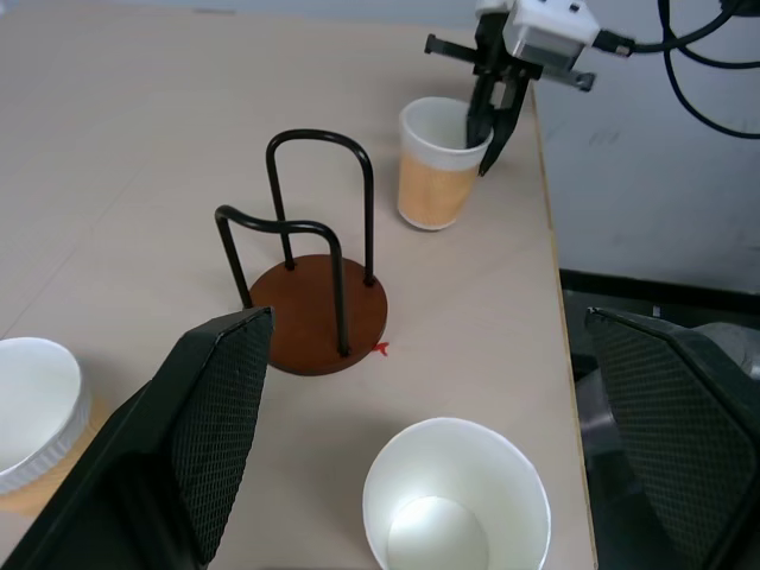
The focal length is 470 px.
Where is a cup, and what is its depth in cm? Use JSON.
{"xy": [439, 166], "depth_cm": 35.2}
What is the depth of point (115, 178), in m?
0.443
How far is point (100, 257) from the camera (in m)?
0.379
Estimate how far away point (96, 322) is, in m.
0.338
